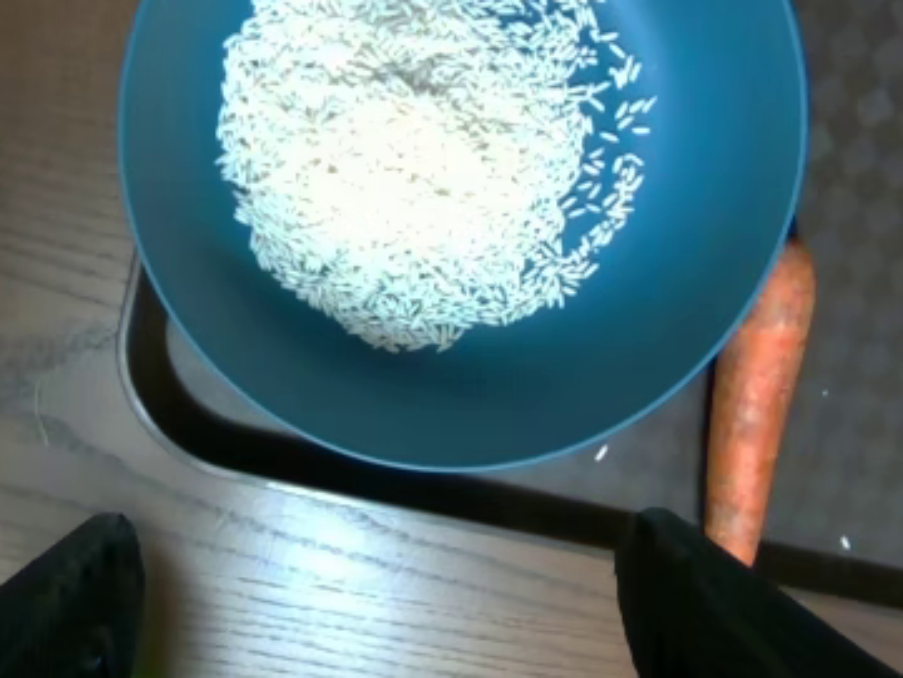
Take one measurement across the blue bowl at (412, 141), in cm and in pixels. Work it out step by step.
Actual size ≈ 20.4 cm
Opposite edges: (121, 141), (803, 141)
Apparent size = 803 - 121 = 682 px
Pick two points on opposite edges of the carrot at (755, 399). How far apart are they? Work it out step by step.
Actual size ≈ 2.6 cm
Opposite edges: (713, 389), (789, 407)
Apparent size = √((789 - 713)² + (407 - 389)²) = 78 px
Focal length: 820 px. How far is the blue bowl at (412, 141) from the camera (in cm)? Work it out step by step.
Distance from the camera = focal length × actual size / apparent size = 820 × 20.4 / 682 = 24.5 cm
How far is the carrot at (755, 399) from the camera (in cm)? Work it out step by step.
Distance from the camera = focal length × actual size / apparent size = 820 × 2.6 / 78 = 27.3 cm
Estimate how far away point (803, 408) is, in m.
0.315
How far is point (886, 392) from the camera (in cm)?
31.6
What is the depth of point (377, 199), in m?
0.282
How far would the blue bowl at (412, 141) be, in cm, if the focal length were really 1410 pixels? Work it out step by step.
Distance from the camera = focal length × actual size / apparent size = 1410 × 20.4 / 682 = 42.2 cm
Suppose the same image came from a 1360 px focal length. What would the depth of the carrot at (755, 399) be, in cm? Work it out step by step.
Distance from the camera = focal length × actual size / apparent size = 1360 × 2.6 / 78 = 45.3 cm
